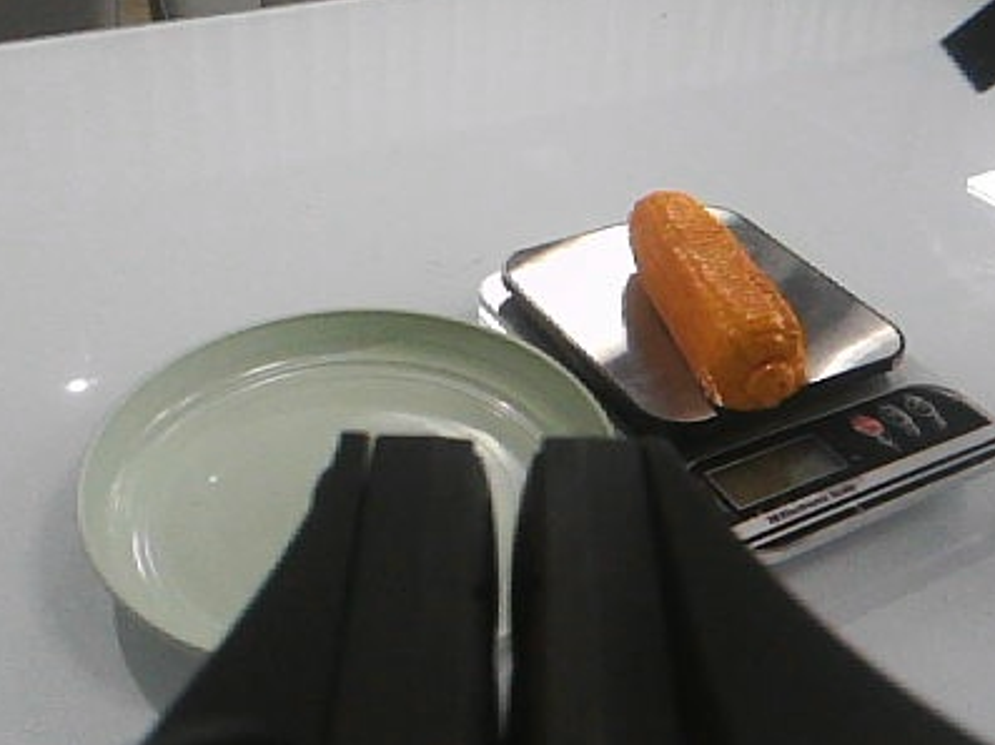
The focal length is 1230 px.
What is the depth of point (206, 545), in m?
0.440
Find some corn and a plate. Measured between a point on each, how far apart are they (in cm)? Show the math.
Corn: pixel (733, 322), depth ~ 46.5 cm
Plate: pixel (209, 460), depth ~ 47.8 cm
Difference in the image plane ~ 20.8 cm
Depth difference = 47.8 - 46.5 = 1.3 cm
Straight-line distance = sqrt(difference in the image plane**2 + depth difference**2) = sqrt(20.8**2 + 1.3**2) = 20.8 cm
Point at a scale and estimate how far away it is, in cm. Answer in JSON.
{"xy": [810, 467], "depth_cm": 47.3}
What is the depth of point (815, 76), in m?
0.874
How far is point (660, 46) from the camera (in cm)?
91.4
